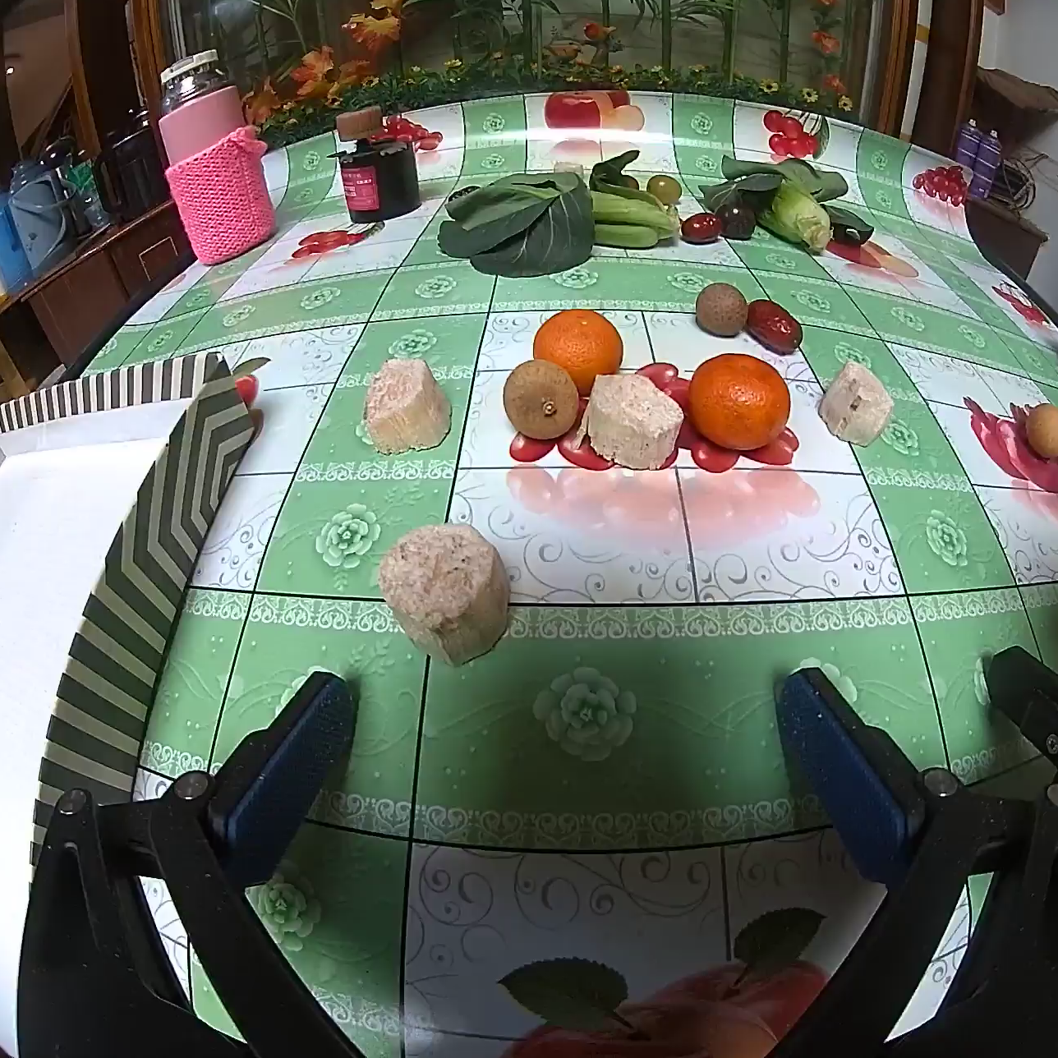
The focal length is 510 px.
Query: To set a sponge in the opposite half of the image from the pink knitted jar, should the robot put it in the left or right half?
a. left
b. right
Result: b.
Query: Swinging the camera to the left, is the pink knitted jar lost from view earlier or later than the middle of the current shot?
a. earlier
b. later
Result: b.
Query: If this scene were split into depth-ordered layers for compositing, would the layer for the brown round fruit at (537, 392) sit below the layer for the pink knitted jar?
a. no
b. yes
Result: a.
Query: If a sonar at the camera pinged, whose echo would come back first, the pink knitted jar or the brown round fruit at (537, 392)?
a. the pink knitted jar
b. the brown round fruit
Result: b.
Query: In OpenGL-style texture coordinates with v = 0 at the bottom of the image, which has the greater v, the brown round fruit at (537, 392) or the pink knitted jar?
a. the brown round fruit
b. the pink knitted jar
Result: b.
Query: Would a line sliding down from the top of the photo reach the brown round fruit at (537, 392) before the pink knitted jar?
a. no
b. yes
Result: a.
